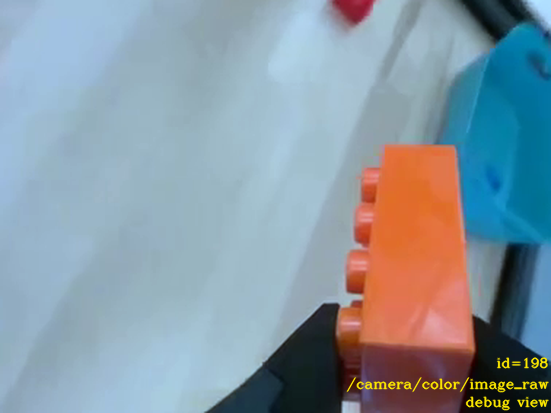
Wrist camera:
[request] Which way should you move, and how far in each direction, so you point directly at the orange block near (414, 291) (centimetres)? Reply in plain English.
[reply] The move is 0.4 centimeters right and 1.9 centimeters up.
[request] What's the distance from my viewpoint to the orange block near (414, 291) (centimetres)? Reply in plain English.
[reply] Looks like 8.6 centimeters.
